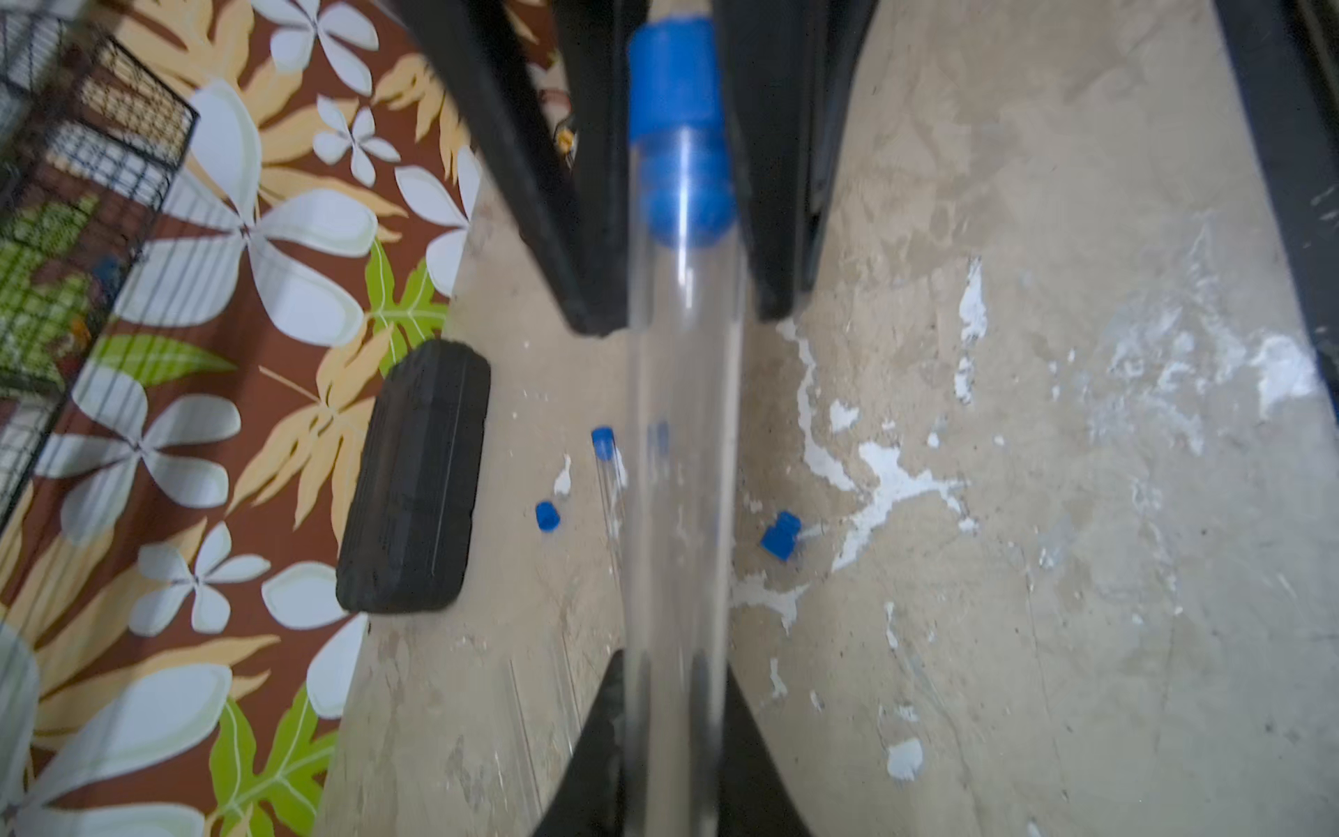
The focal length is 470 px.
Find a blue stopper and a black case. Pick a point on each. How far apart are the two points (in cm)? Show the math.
Blue stopper: at (546, 515), depth ≈ 36.6 cm
Black case: at (406, 533), depth ≈ 40.0 cm
Gap in the image plane ≈ 13.0 cm
Depth gap = 40.0 - 36.6 = 3.4 cm
Total distance = sqrt(gap in the image plane^2 + depth gap^2) = sqrt(13.0^2 + 3.4^2) = 13.4 cm
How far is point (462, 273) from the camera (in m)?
0.656
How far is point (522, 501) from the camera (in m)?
0.411
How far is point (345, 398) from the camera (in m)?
0.568
